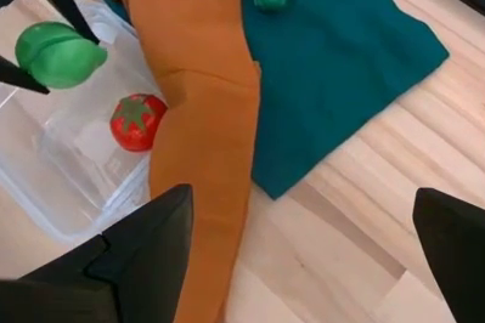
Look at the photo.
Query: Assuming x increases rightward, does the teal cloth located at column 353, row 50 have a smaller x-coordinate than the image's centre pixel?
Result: no
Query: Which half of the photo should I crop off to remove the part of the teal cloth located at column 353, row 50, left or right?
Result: right
